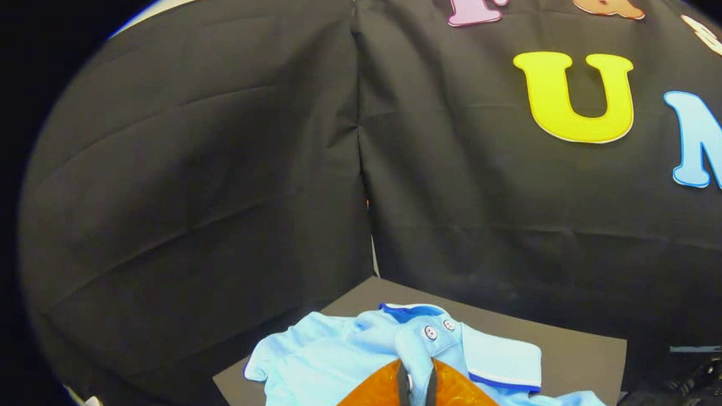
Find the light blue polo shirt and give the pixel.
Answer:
(336, 359)

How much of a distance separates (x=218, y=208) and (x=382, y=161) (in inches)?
19.07

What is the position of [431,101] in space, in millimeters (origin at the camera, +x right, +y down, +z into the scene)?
(179, -340, 728)

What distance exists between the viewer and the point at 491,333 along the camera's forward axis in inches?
9.26

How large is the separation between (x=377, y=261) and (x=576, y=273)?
0.630 m

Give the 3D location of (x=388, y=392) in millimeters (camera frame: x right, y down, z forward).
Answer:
(7, 86, 86)

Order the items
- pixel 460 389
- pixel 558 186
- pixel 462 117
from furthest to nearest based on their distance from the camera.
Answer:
1. pixel 462 117
2. pixel 558 186
3. pixel 460 389

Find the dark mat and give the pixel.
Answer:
(585, 355)

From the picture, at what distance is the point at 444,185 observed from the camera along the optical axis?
0.767 m

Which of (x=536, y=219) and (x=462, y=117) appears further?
(x=462, y=117)

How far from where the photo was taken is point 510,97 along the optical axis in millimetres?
611

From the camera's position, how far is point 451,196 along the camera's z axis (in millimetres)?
766

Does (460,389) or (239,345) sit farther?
(239,345)

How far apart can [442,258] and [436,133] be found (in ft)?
1.436

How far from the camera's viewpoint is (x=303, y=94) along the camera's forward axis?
731mm

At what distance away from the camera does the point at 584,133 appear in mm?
506

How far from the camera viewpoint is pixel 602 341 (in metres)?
0.163

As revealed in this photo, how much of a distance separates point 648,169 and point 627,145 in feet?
0.284

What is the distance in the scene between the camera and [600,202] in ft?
1.640
